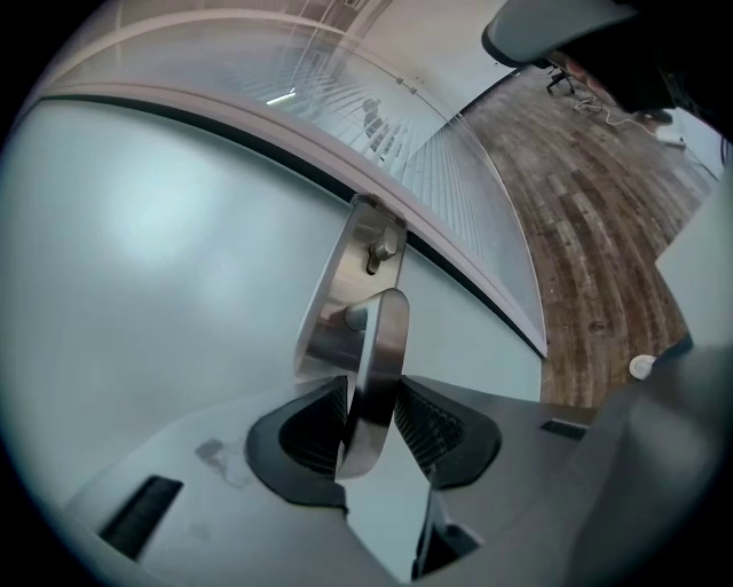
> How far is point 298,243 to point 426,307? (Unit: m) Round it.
About 0.17 m, straight-line.
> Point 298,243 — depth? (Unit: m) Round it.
Close to 0.15 m.
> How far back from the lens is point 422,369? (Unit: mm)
That's 201 mm.
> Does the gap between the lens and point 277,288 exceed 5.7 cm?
Yes.
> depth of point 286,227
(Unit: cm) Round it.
The camera is 15 cm from point 286,227.
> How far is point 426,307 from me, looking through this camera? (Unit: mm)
Approximately 222 mm.
